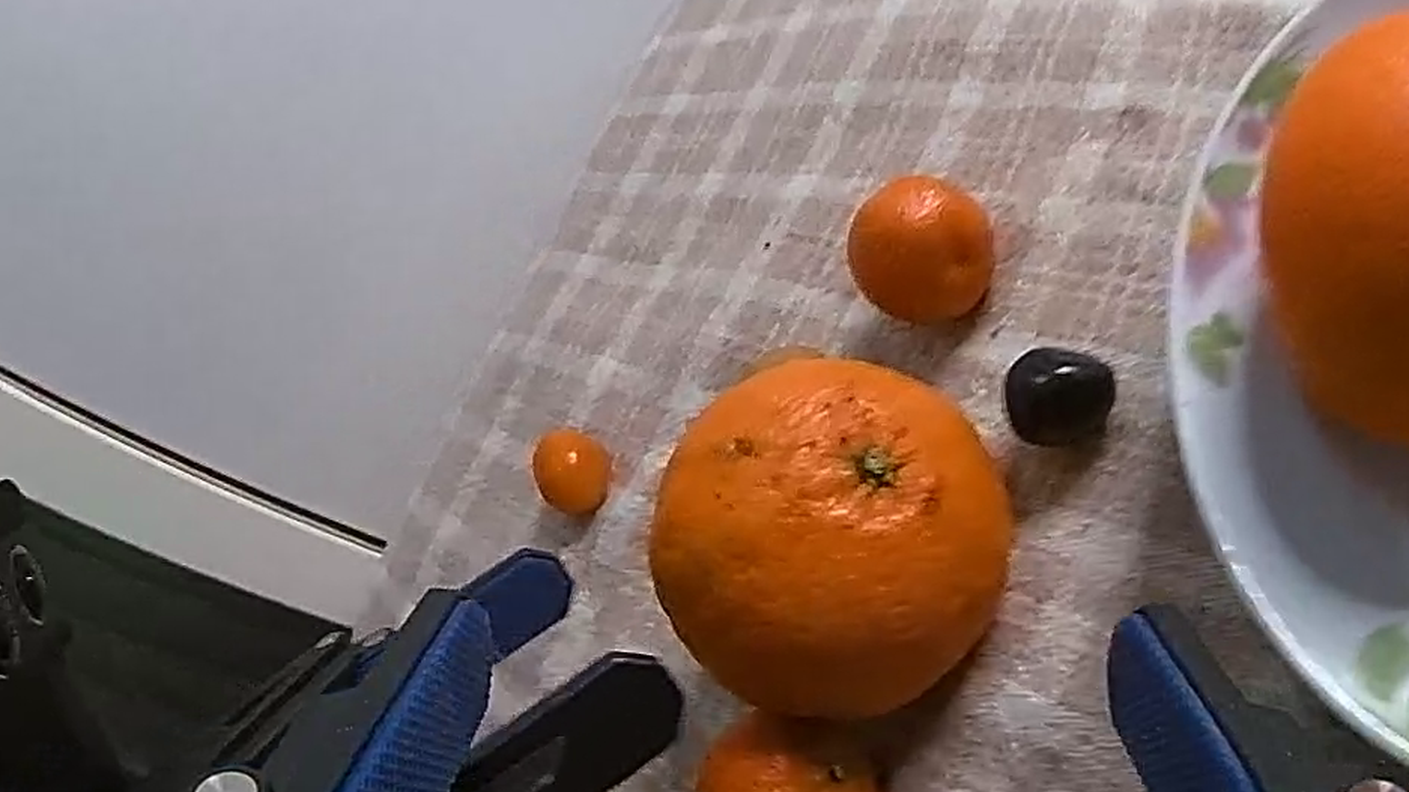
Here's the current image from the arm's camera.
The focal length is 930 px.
Which way should the dark berry slide to get closer to the centre of the photo, right or left?
Answer:
left
Suppose the planner flips the frame vertically. Which side, right or left, holds the dark berry?
Answer:
right
